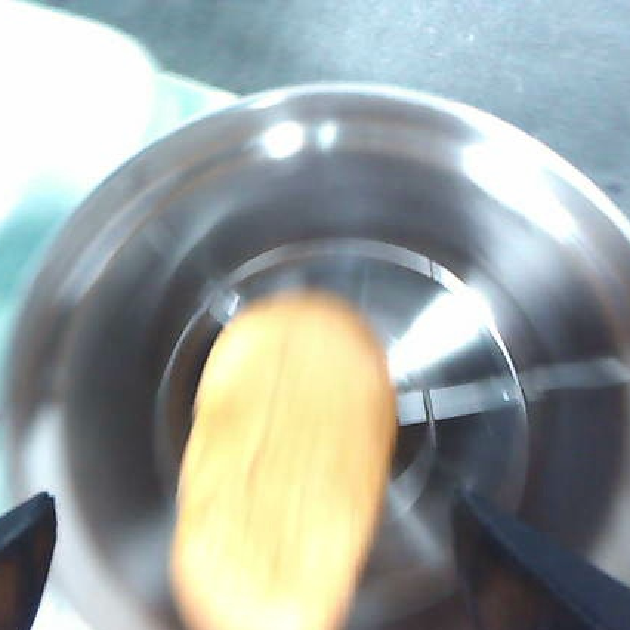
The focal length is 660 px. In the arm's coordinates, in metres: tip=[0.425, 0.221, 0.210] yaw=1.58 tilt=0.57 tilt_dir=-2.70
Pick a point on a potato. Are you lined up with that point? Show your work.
Potato: at (284, 476)
Going straight down, the gripper lands at: (293, 500)
Error right in the image: about -0.002 m
Error up in the image: about 0.005 m
Image right, in the arm's axes = (cos(yaw), sin(yaw)) = (cos(1.58), sin(1.58)) = (-0.009, 1.000)
Image up, in the arm's axes = (-sin(yaw), cos(yaw)) = (-1.000, -0.009)
Move = error right * image right + error up * image up = -0.002 * (-0.009, 1.000) + 0.005 * (-1.000, -0.009) = (-0.005, -0.002) m
Goal = tip + move = (0.425, 0.221) + (-0.005, -0.002) = (0.420, 0.219) m
Length of the move = sqrt((-0.005)^2 + (-0.002)^2) = 0.005 m
Lined up (within 0.02 m)? 0.005 < 0.02, so yes
